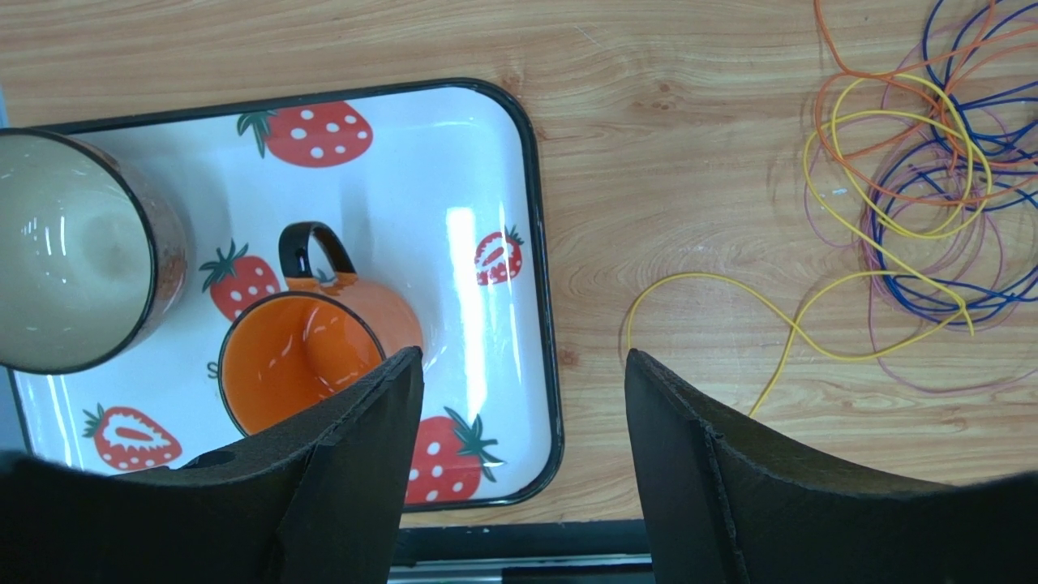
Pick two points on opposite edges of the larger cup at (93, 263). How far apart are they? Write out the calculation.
Real size ≈ 11.7 cm
Edge pixels: (93, 147), (93, 366)
Apparent size = 366 − 147 = 219 px
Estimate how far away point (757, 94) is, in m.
0.32
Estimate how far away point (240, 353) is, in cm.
26.8
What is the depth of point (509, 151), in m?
0.32
